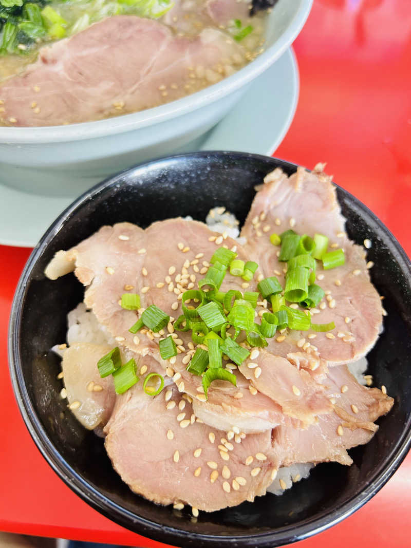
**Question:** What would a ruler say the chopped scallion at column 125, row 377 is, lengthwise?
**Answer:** 10 millimeters.

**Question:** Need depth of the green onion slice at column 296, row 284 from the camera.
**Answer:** 164 millimeters.

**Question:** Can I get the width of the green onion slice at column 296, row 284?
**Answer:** 7 millimeters.

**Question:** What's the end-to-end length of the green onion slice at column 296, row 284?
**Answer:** 11 millimeters.

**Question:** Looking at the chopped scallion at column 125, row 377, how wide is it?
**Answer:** 7 millimeters.

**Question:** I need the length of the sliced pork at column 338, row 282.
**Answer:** 63 millimeters.

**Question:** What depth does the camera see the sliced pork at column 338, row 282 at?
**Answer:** 172 millimeters.

